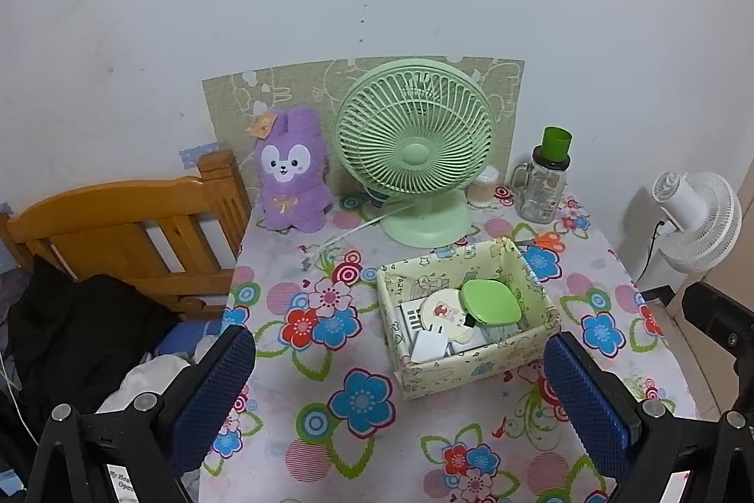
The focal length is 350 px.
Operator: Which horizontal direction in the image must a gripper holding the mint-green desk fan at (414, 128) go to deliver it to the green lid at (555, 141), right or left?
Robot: right
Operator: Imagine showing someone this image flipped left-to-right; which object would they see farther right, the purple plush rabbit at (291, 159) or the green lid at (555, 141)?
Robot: the purple plush rabbit
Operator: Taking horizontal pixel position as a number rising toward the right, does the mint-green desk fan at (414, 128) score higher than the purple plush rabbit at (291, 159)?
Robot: yes
